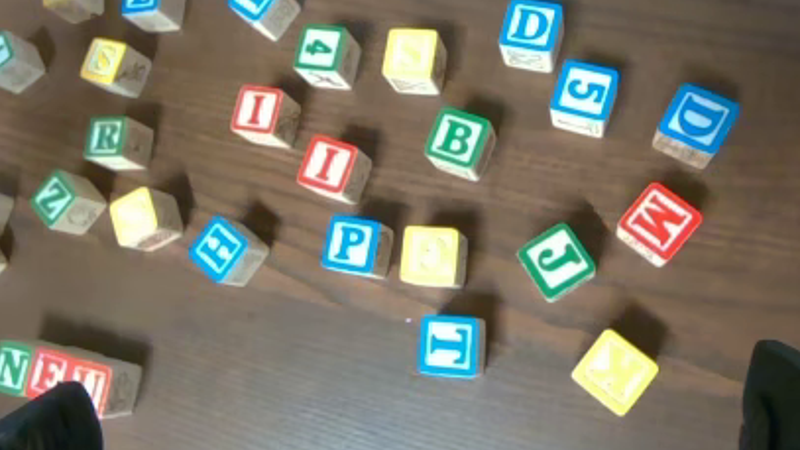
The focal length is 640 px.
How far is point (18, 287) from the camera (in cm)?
45.4
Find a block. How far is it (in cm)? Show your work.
Location: (700, 118)
Opposite edges: (666, 111), (724, 140)
Span in pixels = sqrt((724 - 666)**2 + (140 - 111)**2) = 65 px
Real span ~ 3.1 cm
Depth = focal length * real span / span in pixels = 640 * 3.1 / 65 = 30.5 cm
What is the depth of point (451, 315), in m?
0.36
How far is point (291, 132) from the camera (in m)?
0.41
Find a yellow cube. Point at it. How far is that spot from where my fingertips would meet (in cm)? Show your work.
Where the fingertips would meet: at (397, 416), depth ~ 9.5 cm
Yellow cube: at (616, 372), depth ~ 30.6 cm
Forward = object depth - fingertip depth = 30.6 - 9.5 = 21.1 cm
Right of the fingertips ~ 10.5 cm
Down from the fingertips ~ 5.7 cm
Distance = sqrt(forward**2 + right**2 + down**2) = sqrt(21.1**2 + 10.5**2 + 5.7**2) = 24.2 cm
